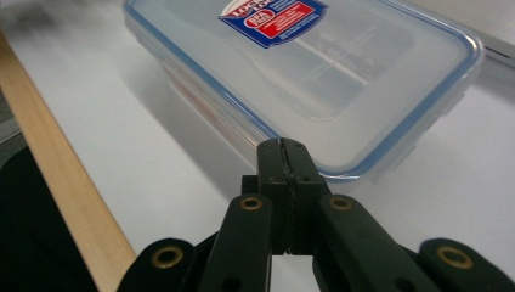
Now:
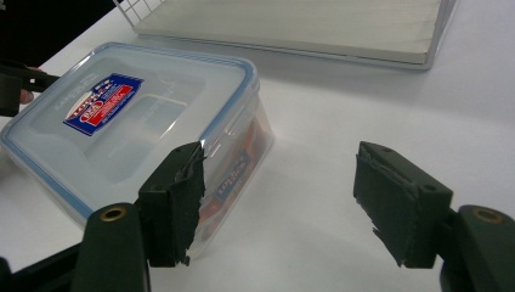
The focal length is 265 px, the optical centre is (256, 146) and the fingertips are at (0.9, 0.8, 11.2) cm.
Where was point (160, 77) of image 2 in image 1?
[356, 11]
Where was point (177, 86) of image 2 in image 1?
[379, 31]
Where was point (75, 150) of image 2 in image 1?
[245, 59]
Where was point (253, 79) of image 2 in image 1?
[475, 64]
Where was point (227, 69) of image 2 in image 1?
[443, 35]
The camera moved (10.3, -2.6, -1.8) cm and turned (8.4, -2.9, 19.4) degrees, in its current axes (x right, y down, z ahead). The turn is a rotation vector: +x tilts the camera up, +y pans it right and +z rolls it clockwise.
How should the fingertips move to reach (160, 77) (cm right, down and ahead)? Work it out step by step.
Same point in image 1: (356, 11)
Lens distortion: small
Corrected for the turn = (356, 11) rotated by (-8.4, 2.9, -19.4) degrees = (322, 29)
Disparity in x = 322 - 160 = 162 px
Pixels from centre = 322 - 256 = 66 px
Depth = (focal length · move right - pixels from centre · move ahead) / disparity = (265 · 10.3 - 66 · (-1.8)) / 162 = (2729.5 - (-118.8)) / 162 = 2848.3 / 162 = 17.6 cm
Right of the camera = (x - centre x) · depth / focal length = (160 - 256) · 17.6 / 265 = -6.4 cm
Down from the camera = (y - centre y) · depth / focal length = (77 - 146) · 17.6 / 265 = -4.6 cm
From the fingertips = (right, down, depth) - fingertips = (-6.4, -4.6, 17.6) - (0.9, 0.8, 11.2) = (-7.3, -5.4, 6.4) cm
Between the fingers? no
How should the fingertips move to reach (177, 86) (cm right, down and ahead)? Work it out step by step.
Same point in image 1: (379, 31)
Lens distortion: small
Corrected for the turn = (379, 31) rotated by (-8.4, 2.9, -19.4) degrees = (350, 38)
Disparity in x = 350 - 177 = 173 px
Pixels from centre = 350 - 256 = 94 px
Depth = (focal length · move right - pixels from centre · move ahead) / disparity = (265 · 10.3 - 94 · (-1.8)) / 173 = (2729.5 - (-169.2)) / 173 = 2898.7 / 173 = 16.8 cm
Right of the camera = (x - centre x) · depth / focal length = (177 - 256) · 16.8 / 265 = -5.0 cm
Down from the camera = (y - centre y) · depth / focal length = (86 - 146) · 16.8 / 265 = -3.8 cm
From the fingertips = (right, down, depth) - fingertips = (-5.0, -3.8, 16.8) - (0.9, 0.8, 11.2) = (-5.9, -4.6, 5.6) cm
Between the fingers? no
